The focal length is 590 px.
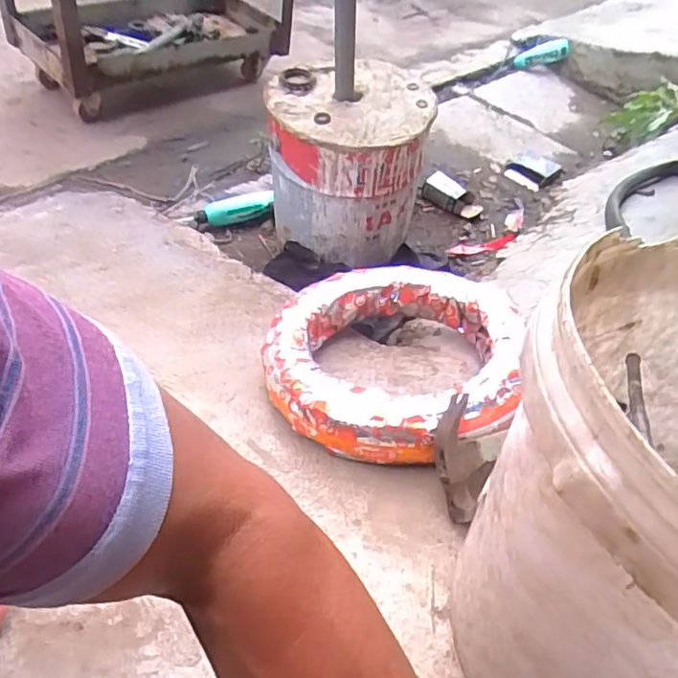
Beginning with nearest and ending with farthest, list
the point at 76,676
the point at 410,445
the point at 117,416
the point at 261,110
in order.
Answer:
1. the point at 117,416
2. the point at 76,676
3. the point at 410,445
4. the point at 261,110

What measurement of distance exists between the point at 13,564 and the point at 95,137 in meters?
1.501

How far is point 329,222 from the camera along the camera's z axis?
105.9 centimetres

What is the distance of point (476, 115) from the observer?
2005mm

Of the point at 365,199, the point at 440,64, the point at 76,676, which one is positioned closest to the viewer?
the point at 76,676

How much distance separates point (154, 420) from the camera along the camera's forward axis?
0.247 meters

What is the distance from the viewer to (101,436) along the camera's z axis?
22.1 cm

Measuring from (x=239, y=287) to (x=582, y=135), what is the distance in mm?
1553

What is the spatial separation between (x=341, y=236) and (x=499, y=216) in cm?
62.7

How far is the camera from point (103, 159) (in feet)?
4.650

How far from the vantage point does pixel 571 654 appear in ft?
1.210

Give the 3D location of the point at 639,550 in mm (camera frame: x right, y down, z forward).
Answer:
(138, 97, 270)

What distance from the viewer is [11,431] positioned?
194 millimetres

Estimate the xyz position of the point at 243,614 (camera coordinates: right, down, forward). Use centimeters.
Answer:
(-4.2, 12.1, 25.9)

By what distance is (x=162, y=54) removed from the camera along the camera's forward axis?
1597 mm

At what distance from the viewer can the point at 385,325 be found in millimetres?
1040

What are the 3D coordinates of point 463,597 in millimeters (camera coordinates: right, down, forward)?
(108, 223, 508)

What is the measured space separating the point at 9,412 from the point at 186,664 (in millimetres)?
419

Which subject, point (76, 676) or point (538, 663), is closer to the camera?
point (538, 663)

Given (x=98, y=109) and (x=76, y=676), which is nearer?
(x=76, y=676)

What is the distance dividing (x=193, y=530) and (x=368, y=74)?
105.5 centimetres

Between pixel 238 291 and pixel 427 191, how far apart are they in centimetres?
71.9

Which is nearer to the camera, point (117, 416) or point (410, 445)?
point (117, 416)
